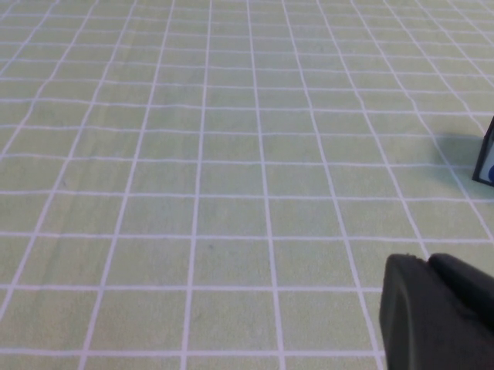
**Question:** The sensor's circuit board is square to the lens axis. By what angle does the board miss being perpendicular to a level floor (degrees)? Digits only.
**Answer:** 39

